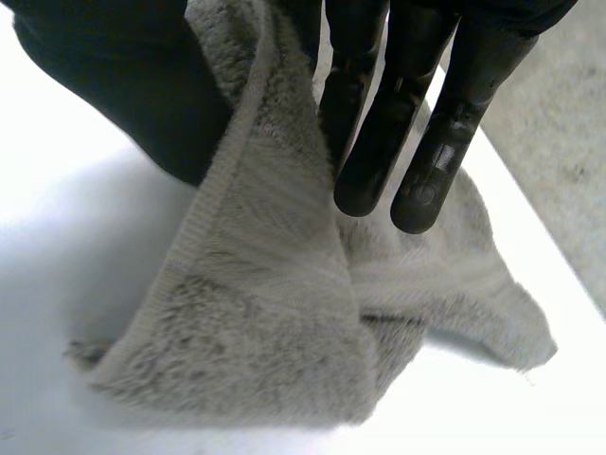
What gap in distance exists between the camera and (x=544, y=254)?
0.496m

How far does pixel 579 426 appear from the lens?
0.984 ft

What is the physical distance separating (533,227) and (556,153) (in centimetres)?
12.2

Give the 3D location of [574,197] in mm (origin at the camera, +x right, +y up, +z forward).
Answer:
(396, 39, 533)

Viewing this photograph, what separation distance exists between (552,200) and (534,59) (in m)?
0.211

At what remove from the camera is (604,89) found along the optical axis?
1.633 ft

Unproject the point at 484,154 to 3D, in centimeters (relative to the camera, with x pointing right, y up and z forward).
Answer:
(26.9, 10.1, 54.0)

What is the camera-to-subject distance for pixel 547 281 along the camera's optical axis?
0.450 meters

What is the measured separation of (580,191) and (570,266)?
0.109 meters

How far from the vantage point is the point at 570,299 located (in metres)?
0.469

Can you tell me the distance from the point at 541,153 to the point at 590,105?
82 mm

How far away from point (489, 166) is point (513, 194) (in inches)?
2.39

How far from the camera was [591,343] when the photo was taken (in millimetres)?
432

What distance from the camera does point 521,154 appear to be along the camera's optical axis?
57.3cm

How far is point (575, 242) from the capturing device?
1.766 feet

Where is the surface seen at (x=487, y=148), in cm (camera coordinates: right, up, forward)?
(28.6, 11.6, 56.6)

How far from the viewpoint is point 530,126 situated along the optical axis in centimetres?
56.0

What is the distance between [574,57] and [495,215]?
0.912 ft
